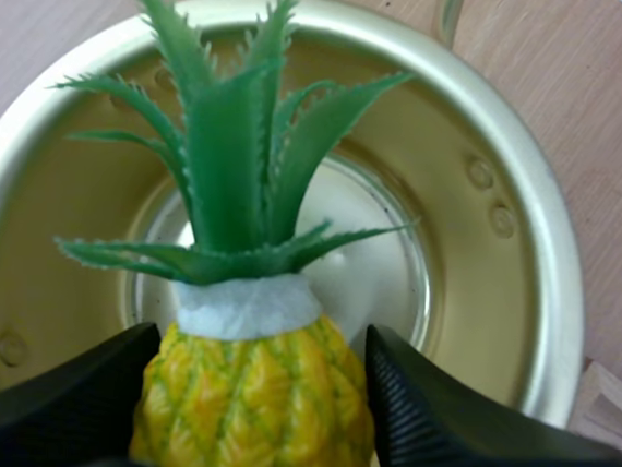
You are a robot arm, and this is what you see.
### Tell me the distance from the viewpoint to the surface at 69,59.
11.1 cm

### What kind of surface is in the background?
The background is a light brown surface that looks like wood.

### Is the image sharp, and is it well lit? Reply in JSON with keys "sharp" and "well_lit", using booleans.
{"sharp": false, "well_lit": true}

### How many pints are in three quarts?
There are six pints in three quarts.

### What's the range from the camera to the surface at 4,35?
18.9 cm

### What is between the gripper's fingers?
A toy pineapple is between the two black gripper fingers, above a round metal pot.

